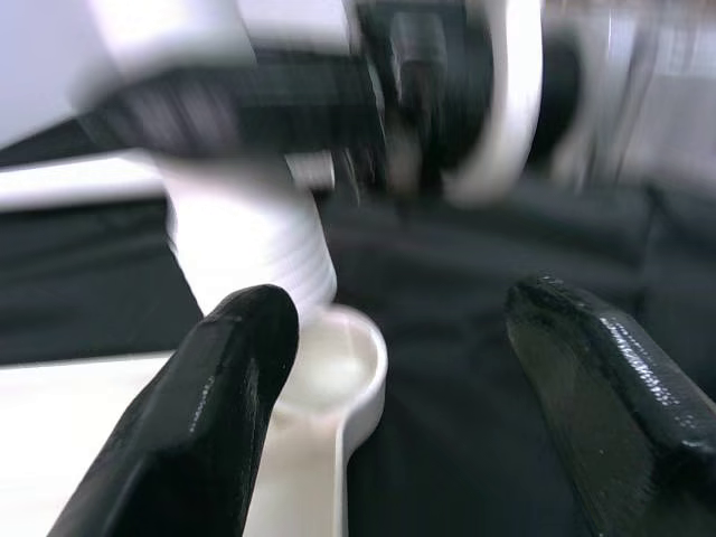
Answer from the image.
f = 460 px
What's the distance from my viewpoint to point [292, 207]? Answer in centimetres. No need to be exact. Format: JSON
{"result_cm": 12}
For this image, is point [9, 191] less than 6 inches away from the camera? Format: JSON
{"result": false}
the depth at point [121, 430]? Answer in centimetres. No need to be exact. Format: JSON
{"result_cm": 6}
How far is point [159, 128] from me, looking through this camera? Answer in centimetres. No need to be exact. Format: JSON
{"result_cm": 9}
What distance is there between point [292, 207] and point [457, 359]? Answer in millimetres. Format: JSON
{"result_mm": 108}
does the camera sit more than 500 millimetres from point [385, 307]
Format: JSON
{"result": false}
